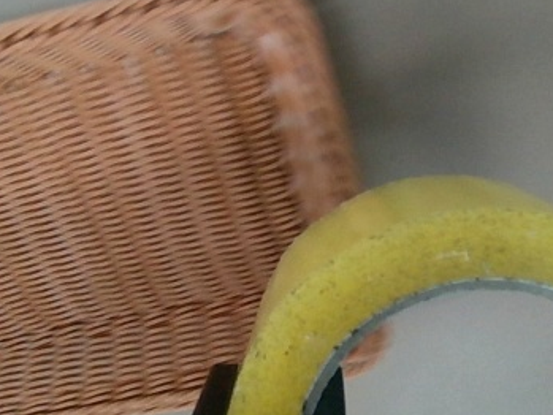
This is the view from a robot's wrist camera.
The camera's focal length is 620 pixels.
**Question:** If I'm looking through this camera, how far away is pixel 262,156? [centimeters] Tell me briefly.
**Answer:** I'd estimate 36.6 centimeters.

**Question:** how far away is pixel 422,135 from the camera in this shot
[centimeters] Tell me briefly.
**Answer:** About 35.7 centimeters from the camera.

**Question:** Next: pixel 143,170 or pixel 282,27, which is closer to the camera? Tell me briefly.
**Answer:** Pixel 282,27 is closer to the camera.

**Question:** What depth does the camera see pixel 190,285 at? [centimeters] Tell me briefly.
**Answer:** Looks like 41.7 centimeters.

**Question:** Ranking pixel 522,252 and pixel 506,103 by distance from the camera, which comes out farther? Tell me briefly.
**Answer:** Pixel 506,103, it's more distant.

